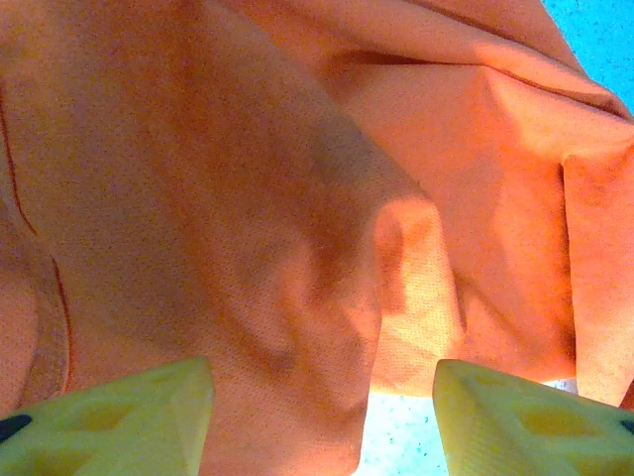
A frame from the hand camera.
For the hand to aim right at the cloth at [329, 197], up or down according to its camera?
Up.
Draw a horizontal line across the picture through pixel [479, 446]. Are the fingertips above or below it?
Above.
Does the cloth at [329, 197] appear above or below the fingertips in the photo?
Above.
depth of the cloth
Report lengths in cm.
Approximately 14.6 cm.
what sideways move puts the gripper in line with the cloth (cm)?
0.2 cm right.
